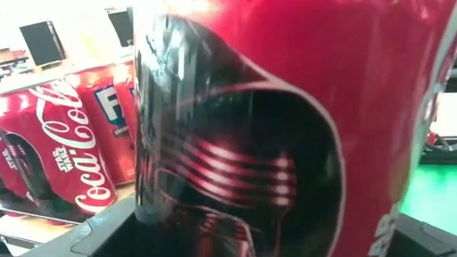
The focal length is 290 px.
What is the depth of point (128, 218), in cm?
7.7
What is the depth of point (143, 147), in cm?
6.5
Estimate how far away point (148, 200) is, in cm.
6.8
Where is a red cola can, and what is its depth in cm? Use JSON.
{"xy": [291, 74], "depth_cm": 4.8}
